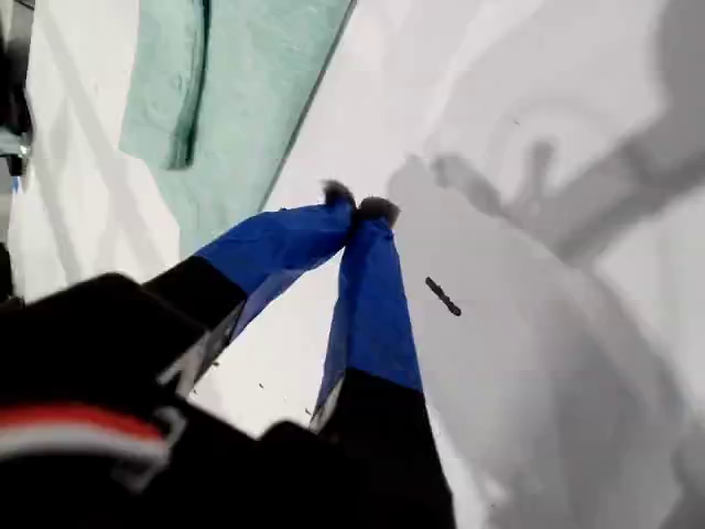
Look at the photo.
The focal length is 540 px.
The camera is separated from pixel x=387, y=205 by 20.9 centimeters.
